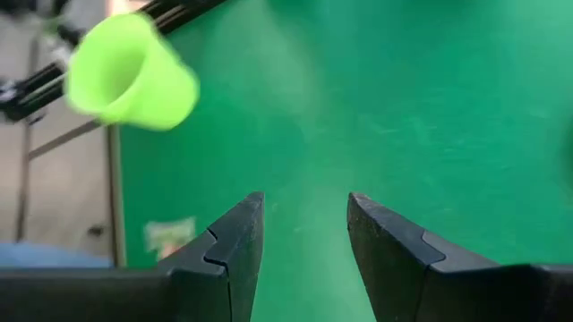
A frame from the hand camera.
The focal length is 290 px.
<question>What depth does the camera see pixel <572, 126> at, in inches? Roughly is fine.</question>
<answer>11 inches.</answer>
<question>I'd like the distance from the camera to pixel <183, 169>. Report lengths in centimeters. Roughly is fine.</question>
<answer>43 centimeters.</answer>
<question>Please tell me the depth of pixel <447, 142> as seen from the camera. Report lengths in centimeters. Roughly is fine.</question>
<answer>31 centimeters.</answer>
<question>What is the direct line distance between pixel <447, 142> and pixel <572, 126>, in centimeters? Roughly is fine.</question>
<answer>11 centimeters.</answer>
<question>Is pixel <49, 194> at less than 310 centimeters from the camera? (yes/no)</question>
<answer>Yes.</answer>
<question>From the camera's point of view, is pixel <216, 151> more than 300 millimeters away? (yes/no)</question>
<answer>Yes.</answer>
